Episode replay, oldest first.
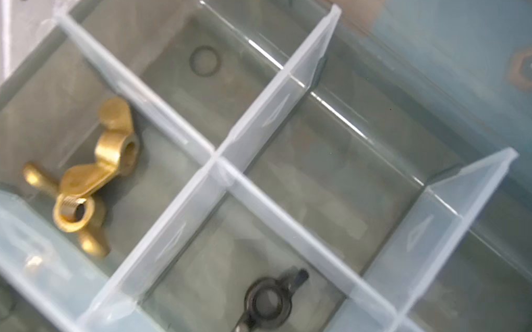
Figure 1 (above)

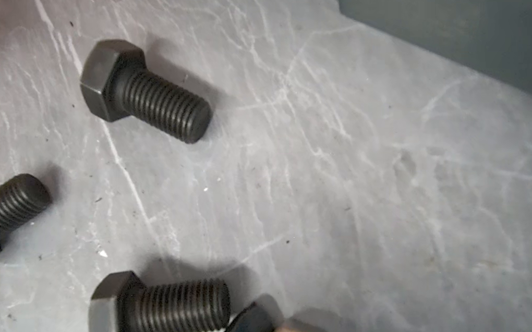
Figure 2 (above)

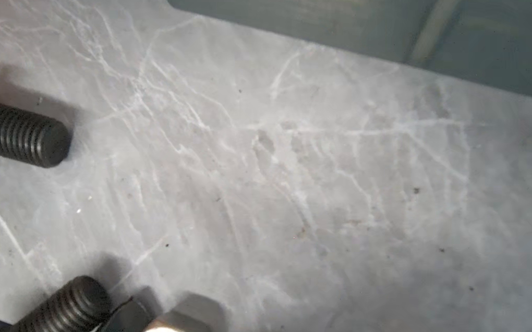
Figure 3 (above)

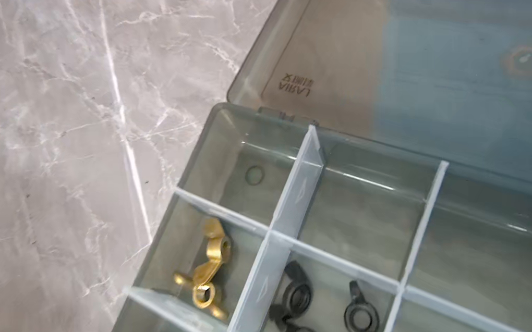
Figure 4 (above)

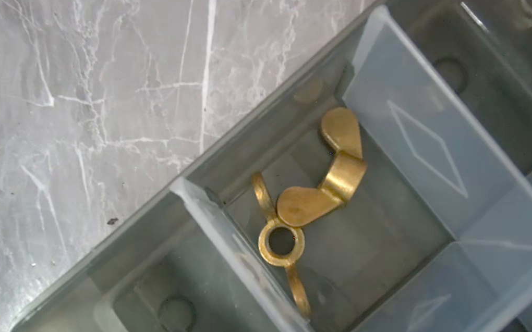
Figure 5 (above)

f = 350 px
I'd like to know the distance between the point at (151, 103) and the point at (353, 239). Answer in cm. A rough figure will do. 10 cm.
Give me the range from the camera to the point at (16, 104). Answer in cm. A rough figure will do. 15 cm.
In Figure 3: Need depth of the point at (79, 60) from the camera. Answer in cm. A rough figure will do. 13 cm.
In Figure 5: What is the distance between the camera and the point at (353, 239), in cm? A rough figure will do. 14 cm.
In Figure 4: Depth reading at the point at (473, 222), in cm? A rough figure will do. 22 cm.
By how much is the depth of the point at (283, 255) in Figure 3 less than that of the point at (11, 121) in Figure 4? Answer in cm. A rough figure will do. 28 cm.
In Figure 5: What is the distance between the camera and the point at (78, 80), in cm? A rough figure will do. 15 cm.
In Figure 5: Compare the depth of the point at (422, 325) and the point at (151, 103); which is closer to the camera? The point at (422, 325).
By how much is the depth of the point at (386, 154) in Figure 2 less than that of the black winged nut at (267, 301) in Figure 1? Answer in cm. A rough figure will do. 4 cm.
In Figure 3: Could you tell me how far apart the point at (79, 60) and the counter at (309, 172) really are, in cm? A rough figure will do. 9 cm.
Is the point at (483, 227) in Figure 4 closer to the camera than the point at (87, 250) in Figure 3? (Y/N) N.
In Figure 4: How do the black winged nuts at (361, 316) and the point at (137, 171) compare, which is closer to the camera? The black winged nuts at (361, 316).
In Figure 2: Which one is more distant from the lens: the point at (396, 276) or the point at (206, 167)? The point at (206, 167).
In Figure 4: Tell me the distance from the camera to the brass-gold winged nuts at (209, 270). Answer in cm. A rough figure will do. 24 cm.
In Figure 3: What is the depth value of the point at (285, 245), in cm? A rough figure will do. 11 cm.
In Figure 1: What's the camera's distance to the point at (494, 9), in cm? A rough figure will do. 20 cm.
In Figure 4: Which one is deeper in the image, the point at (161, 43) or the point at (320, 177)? The point at (161, 43).
